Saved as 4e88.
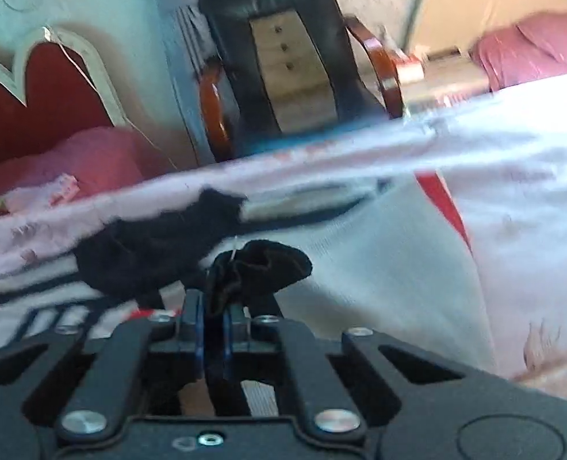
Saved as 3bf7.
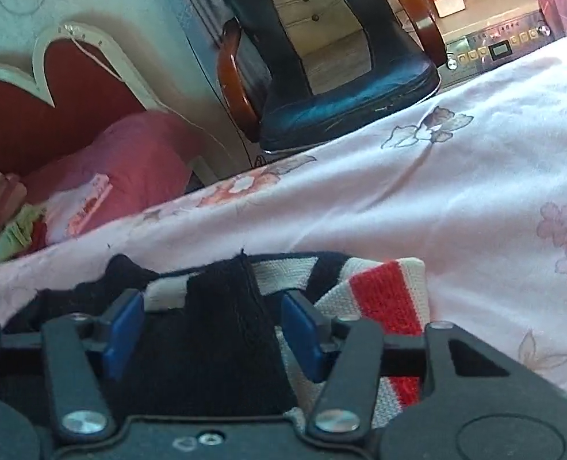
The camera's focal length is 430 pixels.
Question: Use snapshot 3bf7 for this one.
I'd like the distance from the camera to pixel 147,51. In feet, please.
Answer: Roughly 4.7 ft.

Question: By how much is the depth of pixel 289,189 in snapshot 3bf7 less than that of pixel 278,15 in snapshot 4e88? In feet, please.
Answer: 3.4 ft.

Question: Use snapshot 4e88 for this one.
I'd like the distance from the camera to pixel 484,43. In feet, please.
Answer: Roughly 4.6 ft.

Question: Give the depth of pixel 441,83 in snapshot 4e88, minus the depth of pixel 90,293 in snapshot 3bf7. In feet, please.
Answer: 3.5 ft.

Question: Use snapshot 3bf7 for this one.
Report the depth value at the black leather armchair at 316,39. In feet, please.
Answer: Roughly 4.0 ft.

